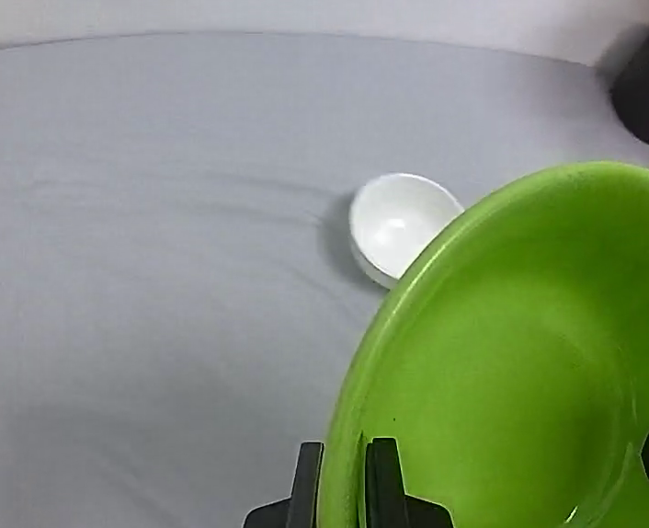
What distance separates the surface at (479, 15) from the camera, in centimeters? 52.2
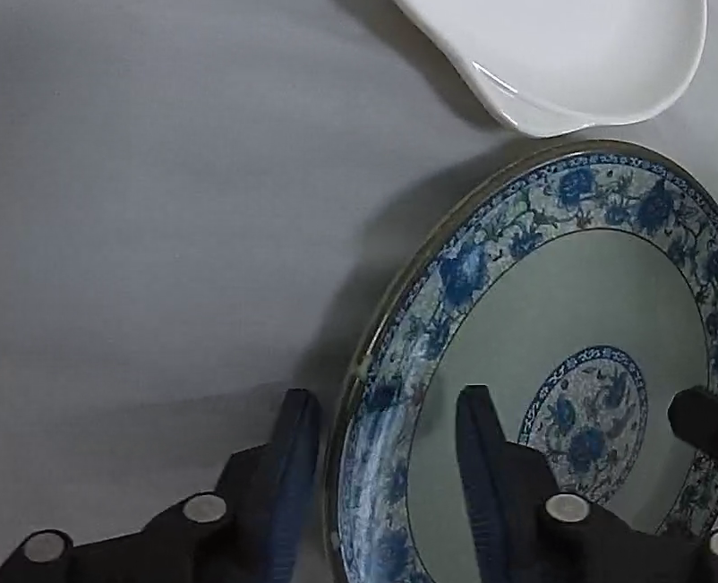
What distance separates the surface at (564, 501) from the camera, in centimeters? 8.0
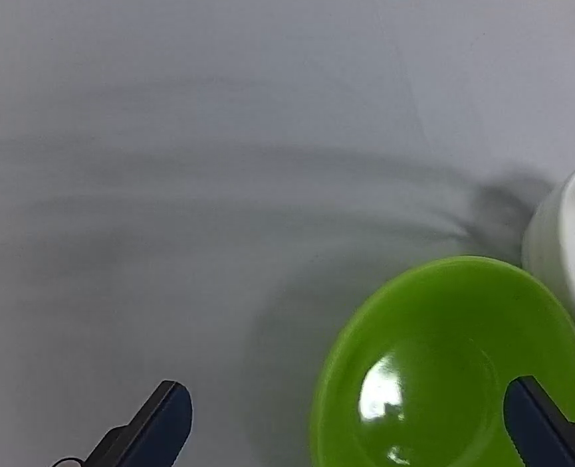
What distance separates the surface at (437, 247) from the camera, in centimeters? 24.5
